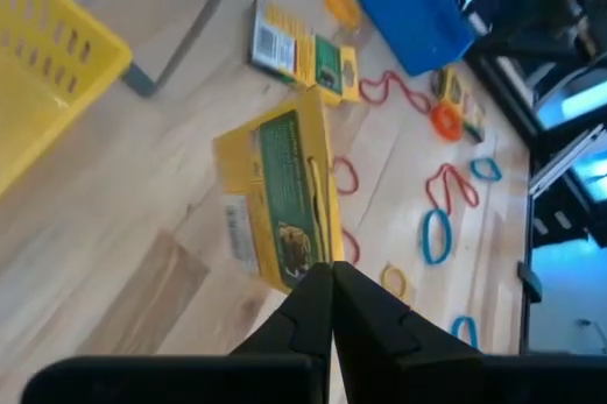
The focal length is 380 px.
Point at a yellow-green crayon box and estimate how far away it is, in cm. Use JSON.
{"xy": [290, 51], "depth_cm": 33.4}
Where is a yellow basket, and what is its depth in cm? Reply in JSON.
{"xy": [26, 59], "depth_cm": 19.8}
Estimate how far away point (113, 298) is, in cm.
20.0
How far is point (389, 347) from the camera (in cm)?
6.1
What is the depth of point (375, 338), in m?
0.065
